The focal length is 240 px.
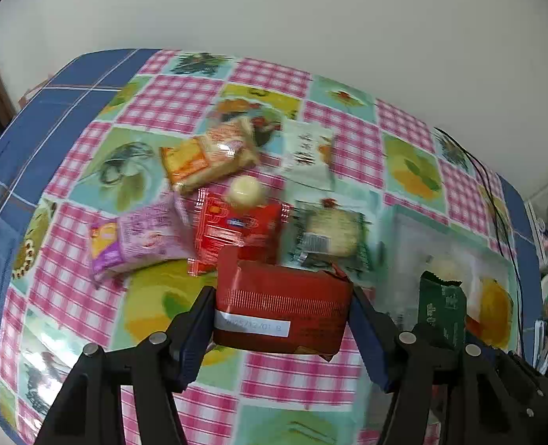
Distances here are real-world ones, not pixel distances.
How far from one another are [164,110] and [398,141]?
0.351 meters

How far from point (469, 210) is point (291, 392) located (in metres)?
0.384

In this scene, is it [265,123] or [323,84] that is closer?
[265,123]

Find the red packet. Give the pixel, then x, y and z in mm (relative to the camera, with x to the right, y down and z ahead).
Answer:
[281,308], at (3, 38, 102)

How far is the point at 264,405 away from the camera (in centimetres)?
16.3

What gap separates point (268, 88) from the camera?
1.065 ft

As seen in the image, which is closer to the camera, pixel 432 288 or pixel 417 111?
pixel 432 288

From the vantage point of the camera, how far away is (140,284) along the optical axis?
190 millimetres

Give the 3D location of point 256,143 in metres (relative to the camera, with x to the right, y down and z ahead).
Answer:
(-0.022, -0.094, 0.277)

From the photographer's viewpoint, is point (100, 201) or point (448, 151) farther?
point (448, 151)

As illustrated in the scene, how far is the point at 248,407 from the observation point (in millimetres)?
160

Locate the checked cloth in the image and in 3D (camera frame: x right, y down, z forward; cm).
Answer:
[171, 100], at (-14.5, -17.2, 28.8)

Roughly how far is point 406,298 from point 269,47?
1.425 feet

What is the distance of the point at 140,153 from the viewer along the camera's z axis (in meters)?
0.247

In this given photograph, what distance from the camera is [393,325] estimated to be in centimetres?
8.1

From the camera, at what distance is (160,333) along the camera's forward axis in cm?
7.5

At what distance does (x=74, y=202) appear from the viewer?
205mm

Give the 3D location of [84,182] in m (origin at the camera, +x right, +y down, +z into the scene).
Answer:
(-0.224, -0.049, 0.218)

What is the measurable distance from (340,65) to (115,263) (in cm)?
43.4
